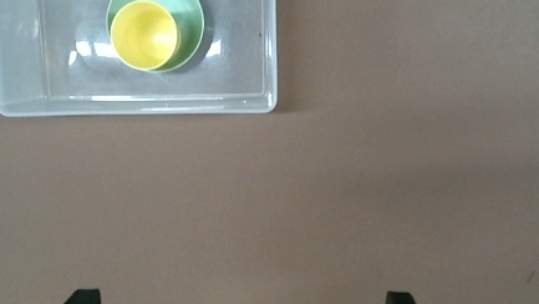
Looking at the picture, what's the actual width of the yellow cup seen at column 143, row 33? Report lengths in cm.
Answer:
7.5 cm wide.
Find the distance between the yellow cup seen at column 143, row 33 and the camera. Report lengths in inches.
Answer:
The yellow cup seen at column 143, row 33 sits about 22.7 in away.
